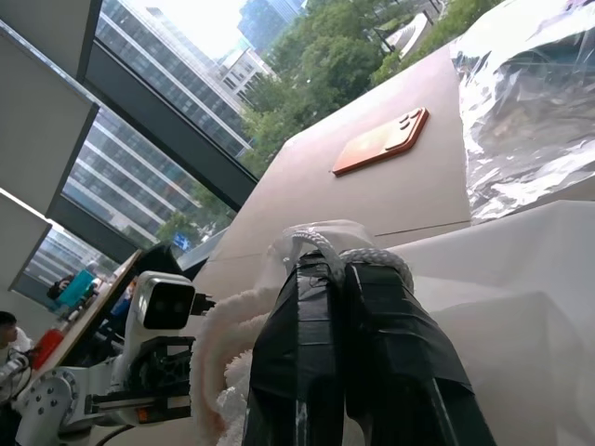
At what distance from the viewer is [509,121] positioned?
0.726 ft

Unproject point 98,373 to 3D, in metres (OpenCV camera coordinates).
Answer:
(-0.159, 0.121, 0.313)

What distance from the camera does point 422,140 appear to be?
0.381 metres

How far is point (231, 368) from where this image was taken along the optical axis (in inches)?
4.15

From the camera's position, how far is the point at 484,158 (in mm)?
236

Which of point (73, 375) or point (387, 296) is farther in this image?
point (73, 375)

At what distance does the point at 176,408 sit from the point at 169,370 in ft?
0.087

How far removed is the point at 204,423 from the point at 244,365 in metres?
0.027

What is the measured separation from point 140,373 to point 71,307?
1328mm

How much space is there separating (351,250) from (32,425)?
0.353 m

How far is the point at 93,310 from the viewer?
1248 mm

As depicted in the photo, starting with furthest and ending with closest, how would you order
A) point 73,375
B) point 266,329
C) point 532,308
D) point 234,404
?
1. point 73,375
2. point 532,308
3. point 234,404
4. point 266,329

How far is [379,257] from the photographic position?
83 millimetres

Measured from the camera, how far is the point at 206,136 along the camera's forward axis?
1136 millimetres

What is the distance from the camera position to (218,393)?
104 millimetres

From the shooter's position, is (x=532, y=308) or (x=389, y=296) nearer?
(x=389, y=296)

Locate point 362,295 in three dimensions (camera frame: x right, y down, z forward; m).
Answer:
(0.014, 0.012, 0.070)

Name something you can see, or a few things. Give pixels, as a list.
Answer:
- cord (320,245)
